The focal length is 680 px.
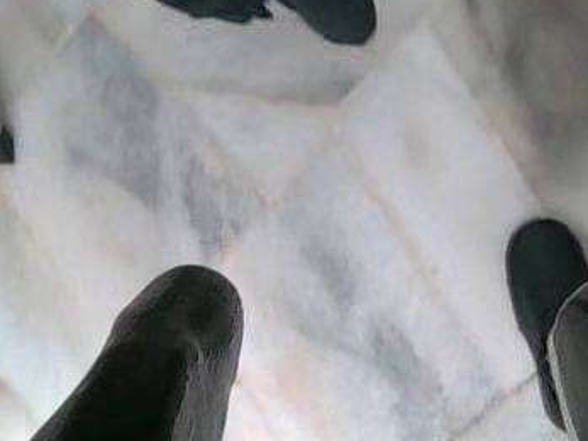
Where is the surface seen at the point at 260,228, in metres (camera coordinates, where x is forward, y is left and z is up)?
(0.647, 0.031, -0.008)

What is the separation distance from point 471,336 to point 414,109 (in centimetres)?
21.0

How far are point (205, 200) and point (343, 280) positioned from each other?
0.152 m

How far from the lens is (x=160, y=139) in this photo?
66.9 centimetres

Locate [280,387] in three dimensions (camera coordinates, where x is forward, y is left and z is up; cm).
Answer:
(66.1, 1.3, -16.6)

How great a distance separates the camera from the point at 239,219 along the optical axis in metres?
0.652

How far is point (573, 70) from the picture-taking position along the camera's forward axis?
568 mm

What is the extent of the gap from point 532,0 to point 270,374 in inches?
16.41

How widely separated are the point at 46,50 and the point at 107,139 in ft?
0.348

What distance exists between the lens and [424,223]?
1.986ft

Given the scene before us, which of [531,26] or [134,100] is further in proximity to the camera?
[134,100]

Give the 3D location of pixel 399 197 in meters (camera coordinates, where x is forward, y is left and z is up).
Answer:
(0.611, -0.096, 0.020)

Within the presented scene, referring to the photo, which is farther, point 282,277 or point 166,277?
point 282,277

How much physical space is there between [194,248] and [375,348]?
20.3 cm

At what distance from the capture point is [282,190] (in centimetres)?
63.9

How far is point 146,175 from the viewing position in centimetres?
67.4

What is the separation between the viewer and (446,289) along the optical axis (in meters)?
0.601

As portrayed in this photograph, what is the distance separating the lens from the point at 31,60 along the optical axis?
700 millimetres

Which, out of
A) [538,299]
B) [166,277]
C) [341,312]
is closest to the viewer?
[166,277]

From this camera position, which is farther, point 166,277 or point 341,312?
point 341,312

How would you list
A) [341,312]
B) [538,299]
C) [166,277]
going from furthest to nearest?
[341,312] → [538,299] → [166,277]

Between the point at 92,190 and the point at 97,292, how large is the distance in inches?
4.13

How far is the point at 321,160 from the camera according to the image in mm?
628
